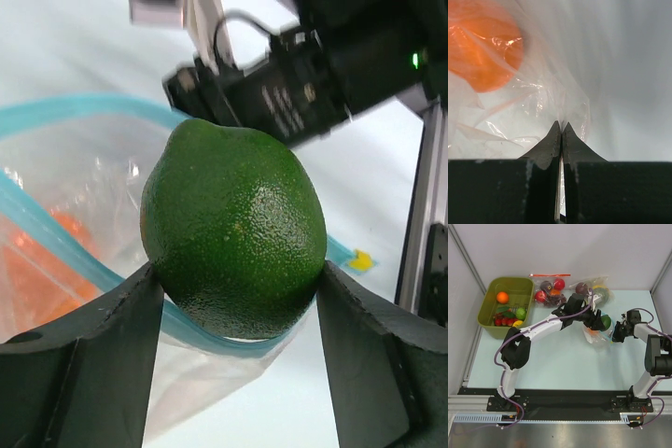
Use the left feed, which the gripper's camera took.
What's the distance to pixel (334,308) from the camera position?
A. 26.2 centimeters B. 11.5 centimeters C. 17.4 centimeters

B.

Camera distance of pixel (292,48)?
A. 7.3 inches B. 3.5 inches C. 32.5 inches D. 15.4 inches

A.

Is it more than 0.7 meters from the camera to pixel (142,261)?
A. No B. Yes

A.

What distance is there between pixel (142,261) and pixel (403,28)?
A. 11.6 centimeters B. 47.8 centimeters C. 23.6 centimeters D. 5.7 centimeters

C.

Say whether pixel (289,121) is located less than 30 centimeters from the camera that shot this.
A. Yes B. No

A.

